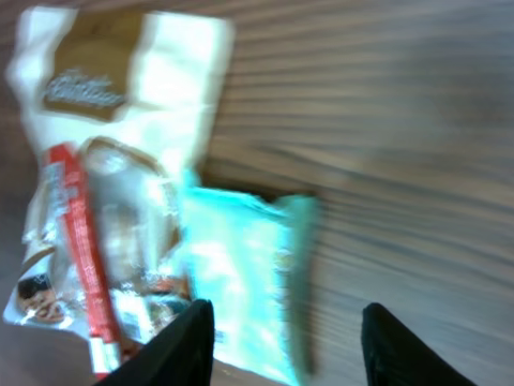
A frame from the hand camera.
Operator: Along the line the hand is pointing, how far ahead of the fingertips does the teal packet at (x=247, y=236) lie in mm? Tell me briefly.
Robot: Roughly 64 mm.
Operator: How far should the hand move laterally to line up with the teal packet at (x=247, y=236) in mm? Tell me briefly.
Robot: 20 mm to the left, more or less.
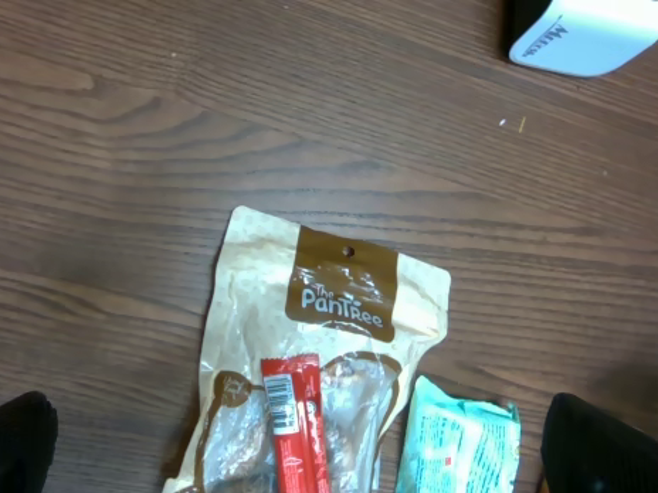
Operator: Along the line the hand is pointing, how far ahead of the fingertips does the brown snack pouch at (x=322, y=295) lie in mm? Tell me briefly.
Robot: Roughly 164 mm.
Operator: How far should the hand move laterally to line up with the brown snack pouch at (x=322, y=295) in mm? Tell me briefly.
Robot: 17 mm to the right, more or less.
